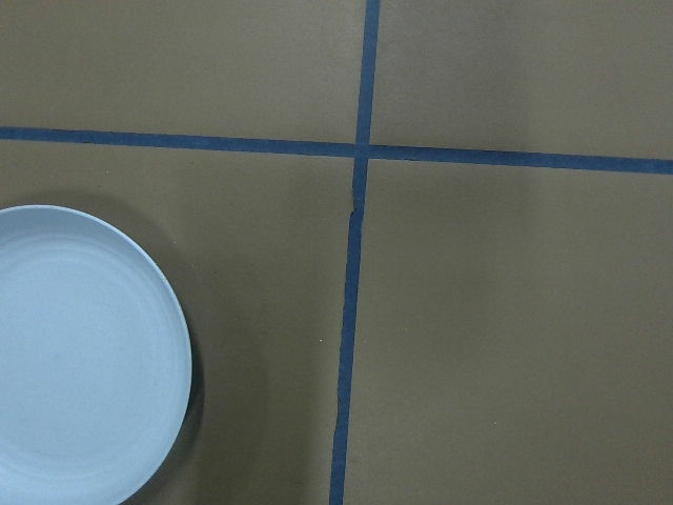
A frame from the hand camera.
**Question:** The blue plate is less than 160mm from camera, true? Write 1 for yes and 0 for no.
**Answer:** 0

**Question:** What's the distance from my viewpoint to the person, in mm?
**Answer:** Not in the image.

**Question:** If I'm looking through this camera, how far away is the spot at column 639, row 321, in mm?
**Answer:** Roughly 345mm.

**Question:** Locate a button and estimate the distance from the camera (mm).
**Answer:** Not in this picture.

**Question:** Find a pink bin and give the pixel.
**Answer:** Not in this picture.

